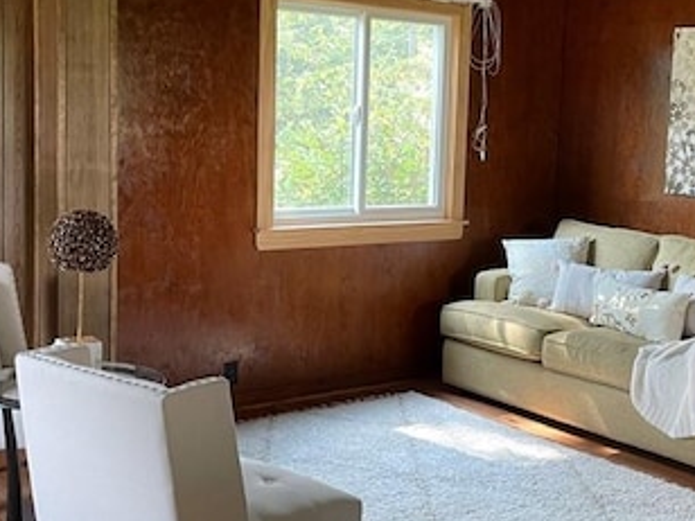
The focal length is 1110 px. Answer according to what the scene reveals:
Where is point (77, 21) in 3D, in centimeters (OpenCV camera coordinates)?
(-114, -102, 484)

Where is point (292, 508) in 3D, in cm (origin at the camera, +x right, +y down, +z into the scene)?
(-14, 64, 293)

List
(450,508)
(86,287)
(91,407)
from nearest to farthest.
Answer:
(91,407) → (450,508) → (86,287)

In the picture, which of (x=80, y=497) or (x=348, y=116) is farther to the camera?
(x=348, y=116)

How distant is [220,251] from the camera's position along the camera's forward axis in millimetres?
5464

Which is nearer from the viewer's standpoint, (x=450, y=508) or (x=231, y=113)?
(x=450, y=508)

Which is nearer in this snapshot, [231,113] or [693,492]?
[693,492]

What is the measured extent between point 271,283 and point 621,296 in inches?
68.6

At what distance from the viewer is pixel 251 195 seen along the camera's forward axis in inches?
217

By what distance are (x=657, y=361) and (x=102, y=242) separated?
2348mm

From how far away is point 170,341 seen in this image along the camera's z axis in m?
5.36

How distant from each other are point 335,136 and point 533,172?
140 centimetres

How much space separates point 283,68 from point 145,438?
10.9ft

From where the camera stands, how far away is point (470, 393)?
19.3ft

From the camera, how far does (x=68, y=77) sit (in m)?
4.85

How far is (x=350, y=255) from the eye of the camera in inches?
232

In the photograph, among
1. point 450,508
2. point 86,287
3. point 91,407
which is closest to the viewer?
point 91,407

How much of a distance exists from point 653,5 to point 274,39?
2.14 m

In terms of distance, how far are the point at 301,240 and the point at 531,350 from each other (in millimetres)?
1296

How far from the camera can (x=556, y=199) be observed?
6672 millimetres

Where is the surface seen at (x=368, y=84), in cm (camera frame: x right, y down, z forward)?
(12, -93, 586)

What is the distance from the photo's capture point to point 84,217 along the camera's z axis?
14.6 feet

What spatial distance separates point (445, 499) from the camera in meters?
4.26
